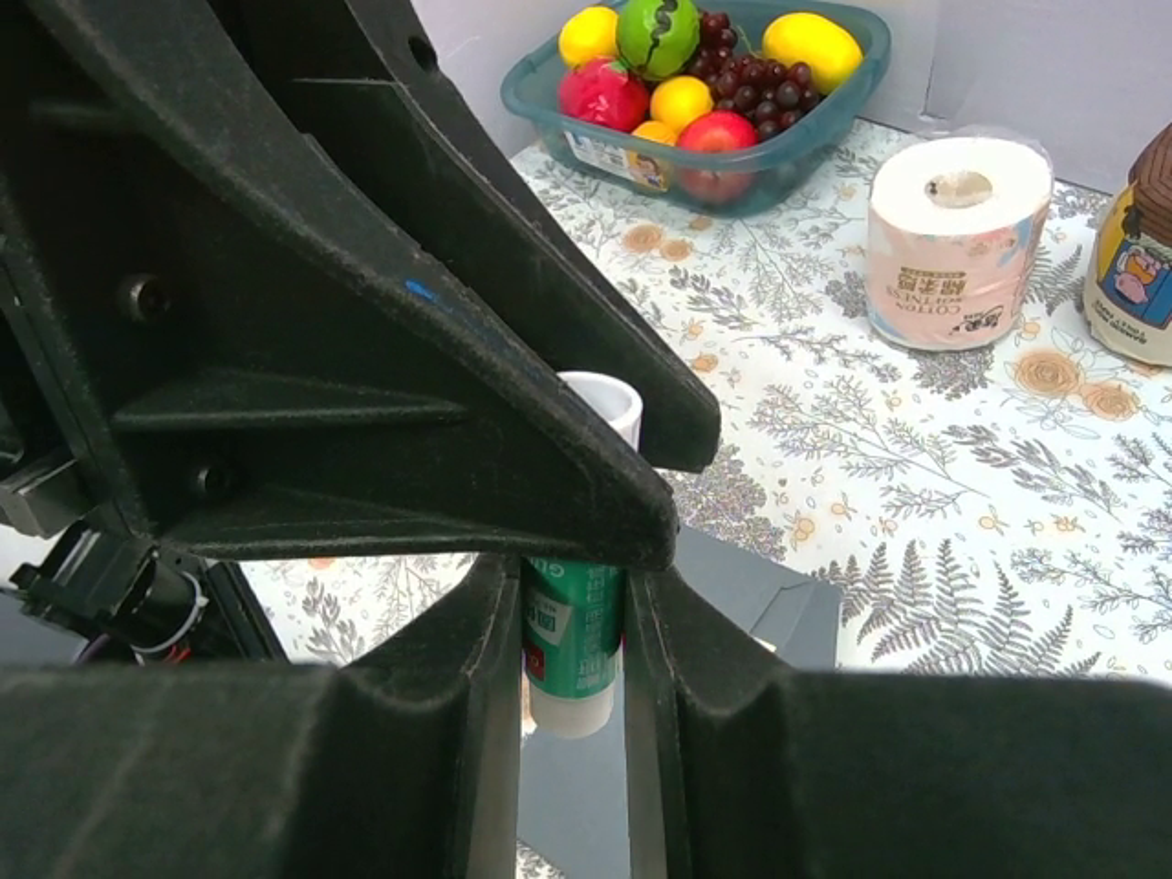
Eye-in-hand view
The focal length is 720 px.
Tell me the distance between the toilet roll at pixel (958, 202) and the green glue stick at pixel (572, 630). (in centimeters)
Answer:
45.2 centimeters.
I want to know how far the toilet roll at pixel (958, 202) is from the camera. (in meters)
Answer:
0.458 meters.
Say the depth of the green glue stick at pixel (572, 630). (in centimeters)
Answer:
12.5 centimeters.
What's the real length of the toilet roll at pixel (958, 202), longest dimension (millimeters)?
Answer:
143 millimeters.
